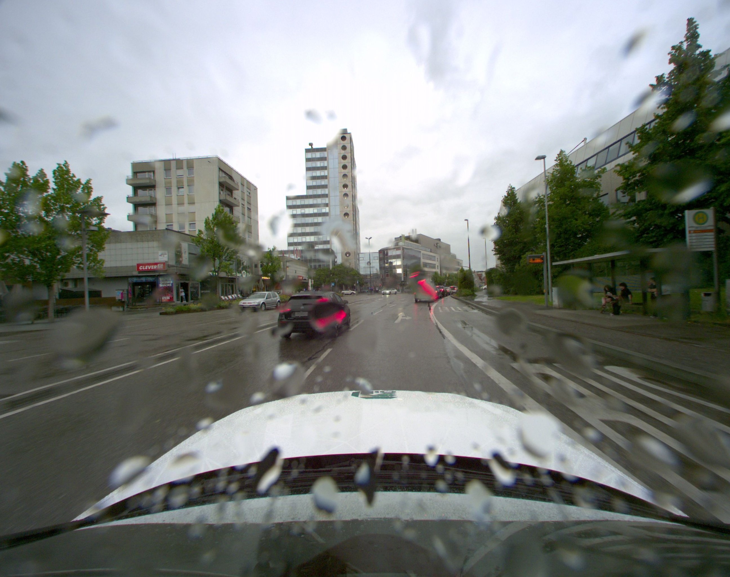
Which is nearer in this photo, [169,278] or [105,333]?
[105,333]

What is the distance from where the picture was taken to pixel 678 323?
8312 millimetres

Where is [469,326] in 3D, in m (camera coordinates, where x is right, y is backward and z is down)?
(3.62, -9.94, 1.42)

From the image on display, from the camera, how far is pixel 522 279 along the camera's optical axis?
2982 cm

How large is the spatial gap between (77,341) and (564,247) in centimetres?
3090

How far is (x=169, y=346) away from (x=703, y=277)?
2384cm

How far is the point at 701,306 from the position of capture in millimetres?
8573

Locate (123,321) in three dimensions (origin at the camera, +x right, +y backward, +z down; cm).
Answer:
(-1348, -1494, 184)

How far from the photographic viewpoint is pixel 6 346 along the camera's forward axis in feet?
26.8

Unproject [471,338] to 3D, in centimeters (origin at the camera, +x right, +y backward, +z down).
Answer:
(283, -765, 142)

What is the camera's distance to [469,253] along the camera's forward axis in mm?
45994

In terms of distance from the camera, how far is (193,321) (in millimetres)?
13537

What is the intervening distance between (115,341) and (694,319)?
18.4 m

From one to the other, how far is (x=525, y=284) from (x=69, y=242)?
37.3m

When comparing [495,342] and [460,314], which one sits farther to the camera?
[460,314]

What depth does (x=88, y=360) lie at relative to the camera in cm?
623

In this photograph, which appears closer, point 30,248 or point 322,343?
point 322,343

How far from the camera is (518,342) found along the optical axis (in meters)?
6.83

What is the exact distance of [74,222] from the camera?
1501 cm

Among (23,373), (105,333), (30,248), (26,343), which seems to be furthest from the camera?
(30,248)

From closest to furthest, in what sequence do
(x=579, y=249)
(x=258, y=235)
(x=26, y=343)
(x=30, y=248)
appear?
(x=26, y=343) → (x=30, y=248) → (x=579, y=249) → (x=258, y=235)

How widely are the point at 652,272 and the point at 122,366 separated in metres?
16.9

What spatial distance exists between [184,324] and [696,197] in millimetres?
24961
